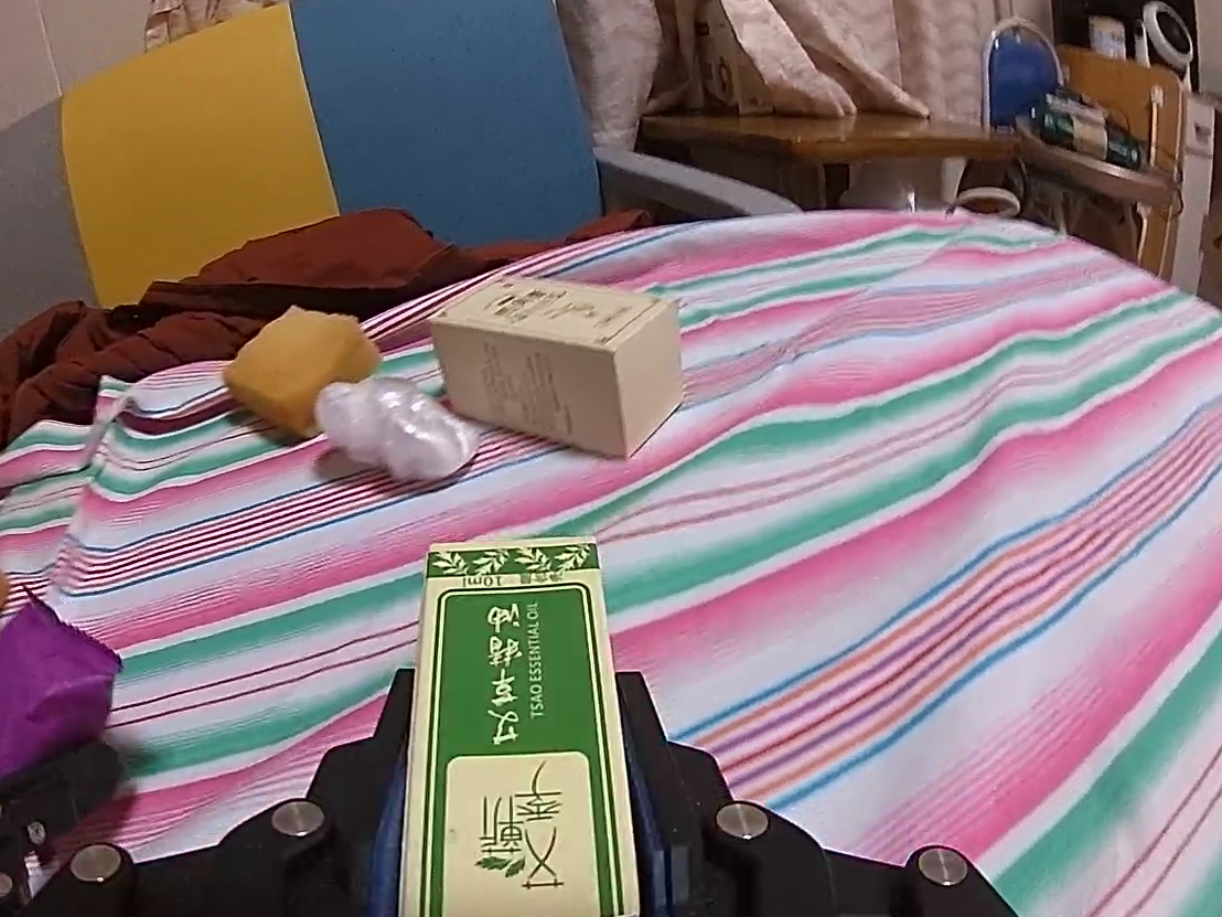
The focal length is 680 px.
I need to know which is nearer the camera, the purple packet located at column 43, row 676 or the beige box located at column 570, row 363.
Should be the purple packet.
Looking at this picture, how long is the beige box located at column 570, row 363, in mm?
I'd say 107 mm.
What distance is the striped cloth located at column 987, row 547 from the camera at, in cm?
About 17.8 cm from the camera.
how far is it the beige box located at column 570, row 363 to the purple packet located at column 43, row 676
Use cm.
Roughly 20.3 cm in a straight line.
